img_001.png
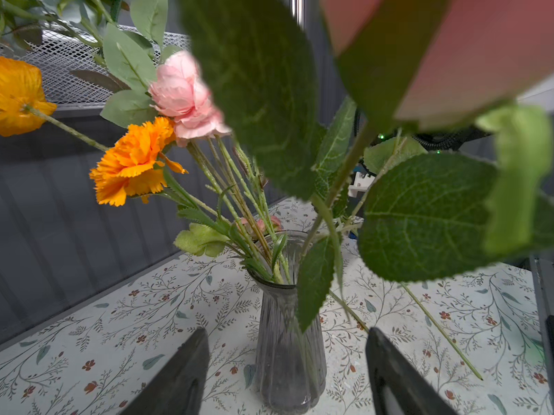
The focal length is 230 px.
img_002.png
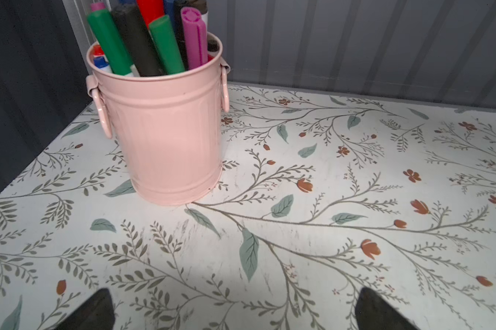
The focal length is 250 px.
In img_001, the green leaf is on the right.
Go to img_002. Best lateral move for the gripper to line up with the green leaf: left.
